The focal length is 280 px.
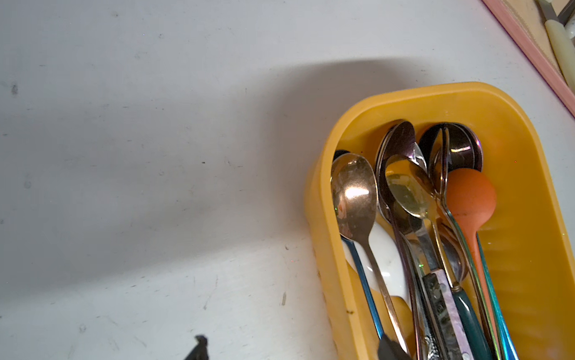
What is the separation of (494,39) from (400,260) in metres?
0.243

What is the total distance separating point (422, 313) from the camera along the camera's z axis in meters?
0.192

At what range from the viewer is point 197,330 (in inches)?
6.70

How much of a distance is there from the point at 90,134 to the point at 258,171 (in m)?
0.103

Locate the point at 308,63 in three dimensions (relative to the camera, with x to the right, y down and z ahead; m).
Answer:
(0.017, -0.084, 0.221)

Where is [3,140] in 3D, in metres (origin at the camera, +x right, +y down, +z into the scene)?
(-0.158, -0.020, 0.162)

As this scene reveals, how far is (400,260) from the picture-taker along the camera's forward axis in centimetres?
19.2

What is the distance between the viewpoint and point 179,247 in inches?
6.91

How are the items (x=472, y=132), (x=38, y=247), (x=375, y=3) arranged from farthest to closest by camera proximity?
(x=375, y=3) → (x=472, y=132) → (x=38, y=247)

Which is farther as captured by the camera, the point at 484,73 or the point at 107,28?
the point at 484,73

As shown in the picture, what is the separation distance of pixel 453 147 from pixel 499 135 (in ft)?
0.099

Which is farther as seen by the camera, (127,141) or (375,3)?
(375,3)

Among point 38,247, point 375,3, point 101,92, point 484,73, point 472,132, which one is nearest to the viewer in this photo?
point 38,247

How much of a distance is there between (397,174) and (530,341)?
0.157 metres

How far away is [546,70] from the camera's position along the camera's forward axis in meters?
0.282

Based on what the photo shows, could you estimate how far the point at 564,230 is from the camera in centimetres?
17.6

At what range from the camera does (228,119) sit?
19.7 centimetres

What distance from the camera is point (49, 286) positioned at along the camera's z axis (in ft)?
0.509

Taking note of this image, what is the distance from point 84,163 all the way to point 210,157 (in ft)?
0.237

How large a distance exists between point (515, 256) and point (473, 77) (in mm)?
157

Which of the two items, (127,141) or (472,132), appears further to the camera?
(472,132)

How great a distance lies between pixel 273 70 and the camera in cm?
21.2

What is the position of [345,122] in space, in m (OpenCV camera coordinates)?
(0.030, -0.027, 0.145)
